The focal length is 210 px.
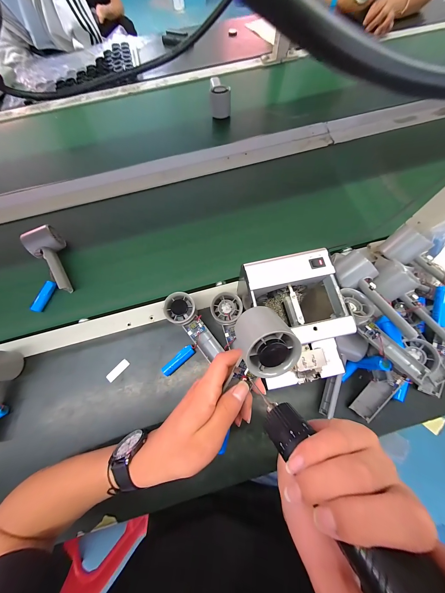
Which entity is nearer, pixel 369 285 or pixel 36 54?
pixel 369 285

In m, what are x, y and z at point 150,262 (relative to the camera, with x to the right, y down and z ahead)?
(-0.179, -0.084, 0.523)

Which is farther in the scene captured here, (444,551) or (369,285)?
(369,285)

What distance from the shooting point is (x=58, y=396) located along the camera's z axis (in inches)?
15.53

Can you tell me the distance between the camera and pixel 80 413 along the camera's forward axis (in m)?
0.382

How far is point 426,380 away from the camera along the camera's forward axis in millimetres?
377

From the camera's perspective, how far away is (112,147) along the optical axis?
4.182 feet

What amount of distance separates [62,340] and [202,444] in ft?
1.215

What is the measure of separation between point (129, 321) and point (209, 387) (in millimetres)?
274

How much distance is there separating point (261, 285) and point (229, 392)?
5.63 inches

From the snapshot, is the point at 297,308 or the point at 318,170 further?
the point at 318,170

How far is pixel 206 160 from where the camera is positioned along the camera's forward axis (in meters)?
0.554

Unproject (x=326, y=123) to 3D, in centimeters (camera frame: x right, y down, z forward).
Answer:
(28.8, -47.7, 58.6)

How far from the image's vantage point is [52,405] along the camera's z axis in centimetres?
39.3

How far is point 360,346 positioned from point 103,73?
3.431ft

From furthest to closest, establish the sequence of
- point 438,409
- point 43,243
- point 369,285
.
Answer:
point 43,243
point 438,409
point 369,285

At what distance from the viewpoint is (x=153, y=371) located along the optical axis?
40.0 cm

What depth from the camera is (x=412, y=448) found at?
1040mm

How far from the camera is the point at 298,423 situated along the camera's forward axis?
0.177 m

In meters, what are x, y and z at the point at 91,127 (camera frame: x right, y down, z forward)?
(-0.701, -0.910, 1.140)

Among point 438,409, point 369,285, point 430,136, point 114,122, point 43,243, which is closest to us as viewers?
point 369,285

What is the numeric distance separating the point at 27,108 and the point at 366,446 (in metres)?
1.094

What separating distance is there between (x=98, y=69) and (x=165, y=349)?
0.914 meters
